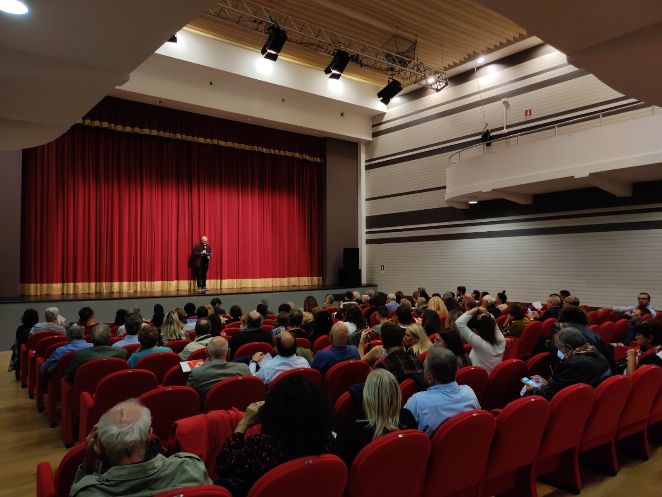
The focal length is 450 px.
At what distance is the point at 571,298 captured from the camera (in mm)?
6684

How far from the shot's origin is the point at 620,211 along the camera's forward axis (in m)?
9.46

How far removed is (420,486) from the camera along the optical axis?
2.10 m

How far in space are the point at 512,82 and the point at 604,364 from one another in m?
10.1

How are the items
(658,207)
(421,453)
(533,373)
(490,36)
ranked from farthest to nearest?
(490,36) > (658,207) > (533,373) > (421,453)

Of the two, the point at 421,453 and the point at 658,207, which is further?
the point at 658,207

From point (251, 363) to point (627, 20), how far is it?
3.30 m

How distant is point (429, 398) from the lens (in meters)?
2.38

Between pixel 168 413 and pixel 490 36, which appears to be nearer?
pixel 168 413

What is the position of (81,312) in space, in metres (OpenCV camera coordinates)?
(-3.13, 0.80, 5.69)

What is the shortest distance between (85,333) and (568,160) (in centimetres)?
867

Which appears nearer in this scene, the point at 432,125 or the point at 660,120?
the point at 660,120

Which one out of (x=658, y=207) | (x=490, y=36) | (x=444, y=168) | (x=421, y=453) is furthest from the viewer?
(x=444, y=168)

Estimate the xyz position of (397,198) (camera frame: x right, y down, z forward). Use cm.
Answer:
(209, -155, 1417)

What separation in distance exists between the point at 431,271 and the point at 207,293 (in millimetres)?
6293

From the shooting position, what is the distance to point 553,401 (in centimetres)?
260

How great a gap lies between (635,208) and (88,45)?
10.1 meters

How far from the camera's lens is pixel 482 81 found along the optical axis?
12.1m

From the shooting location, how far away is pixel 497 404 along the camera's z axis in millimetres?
3472

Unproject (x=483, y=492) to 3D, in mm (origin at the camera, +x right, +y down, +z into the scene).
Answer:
(837, 1333, 2486)

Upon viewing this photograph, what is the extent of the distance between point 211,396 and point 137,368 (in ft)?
3.51

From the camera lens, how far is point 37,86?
329 cm

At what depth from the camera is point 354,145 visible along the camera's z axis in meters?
15.4
